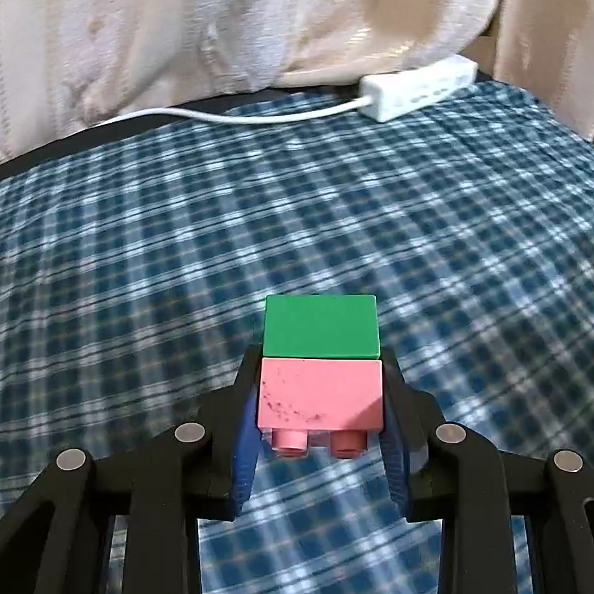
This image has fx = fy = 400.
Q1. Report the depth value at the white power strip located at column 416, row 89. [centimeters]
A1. 40.2 centimeters from the camera.

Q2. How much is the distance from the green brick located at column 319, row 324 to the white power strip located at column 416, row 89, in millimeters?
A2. Just about 371 millimeters.

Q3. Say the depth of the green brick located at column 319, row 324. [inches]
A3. Roughly 4.3 inches from the viewpoint.

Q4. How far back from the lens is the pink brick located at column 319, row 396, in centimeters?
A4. Around 9.6 centimeters.

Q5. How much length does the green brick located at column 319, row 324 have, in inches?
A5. Roughly 1.2 inches.

